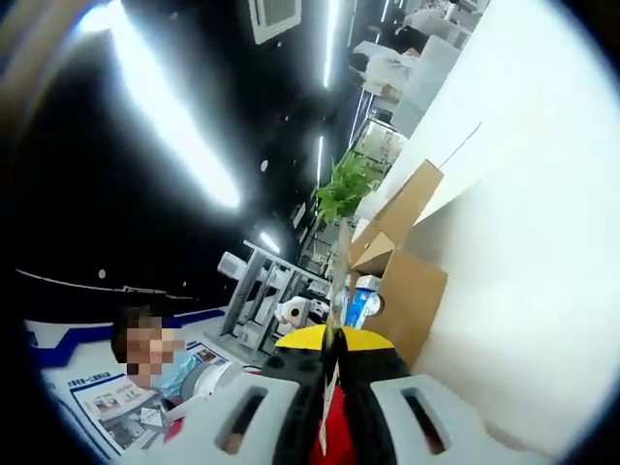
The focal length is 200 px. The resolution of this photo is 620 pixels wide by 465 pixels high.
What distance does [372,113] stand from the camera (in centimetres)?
412.0

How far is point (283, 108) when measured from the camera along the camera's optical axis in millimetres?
2886

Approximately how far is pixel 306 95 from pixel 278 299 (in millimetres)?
3481

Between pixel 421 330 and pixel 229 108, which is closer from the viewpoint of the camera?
pixel 421 330

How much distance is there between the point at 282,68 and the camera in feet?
7.528

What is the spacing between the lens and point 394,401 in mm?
47

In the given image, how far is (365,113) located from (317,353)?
16.935ft

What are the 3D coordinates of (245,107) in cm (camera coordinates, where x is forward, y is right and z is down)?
(223.8, -109.3, -176.3)

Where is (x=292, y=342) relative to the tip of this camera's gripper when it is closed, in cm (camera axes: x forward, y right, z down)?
(-4.3, -2.7, -0.6)

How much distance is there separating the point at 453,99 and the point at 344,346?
63.0cm

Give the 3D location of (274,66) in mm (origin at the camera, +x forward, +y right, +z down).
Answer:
(2150, -742, -2475)

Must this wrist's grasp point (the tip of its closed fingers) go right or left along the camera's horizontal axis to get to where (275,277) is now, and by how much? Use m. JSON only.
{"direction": "left", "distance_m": 0.630}

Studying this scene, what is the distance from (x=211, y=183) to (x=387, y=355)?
2.561 meters

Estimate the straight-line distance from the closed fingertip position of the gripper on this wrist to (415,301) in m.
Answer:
0.109

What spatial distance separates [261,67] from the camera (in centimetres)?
197.7

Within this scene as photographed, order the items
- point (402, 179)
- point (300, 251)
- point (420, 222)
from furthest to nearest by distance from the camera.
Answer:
point (300, 251)
point (402, 179)
point (420, 222)

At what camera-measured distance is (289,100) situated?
2875 mm

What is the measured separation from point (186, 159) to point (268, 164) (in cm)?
176.0

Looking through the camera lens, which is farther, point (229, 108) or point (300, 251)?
point (300, 251)

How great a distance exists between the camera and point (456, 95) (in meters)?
0.368

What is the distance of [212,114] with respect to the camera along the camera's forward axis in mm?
1849

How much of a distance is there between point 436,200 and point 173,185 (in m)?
2.559

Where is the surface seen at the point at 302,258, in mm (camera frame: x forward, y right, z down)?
(5363, -598, 596)

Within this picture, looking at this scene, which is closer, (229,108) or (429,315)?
(429,315)

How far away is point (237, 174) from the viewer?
283.9cm

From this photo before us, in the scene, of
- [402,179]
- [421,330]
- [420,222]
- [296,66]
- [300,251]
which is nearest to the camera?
[421,330]

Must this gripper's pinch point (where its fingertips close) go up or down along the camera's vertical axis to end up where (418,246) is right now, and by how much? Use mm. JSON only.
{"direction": "up", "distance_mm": 36}
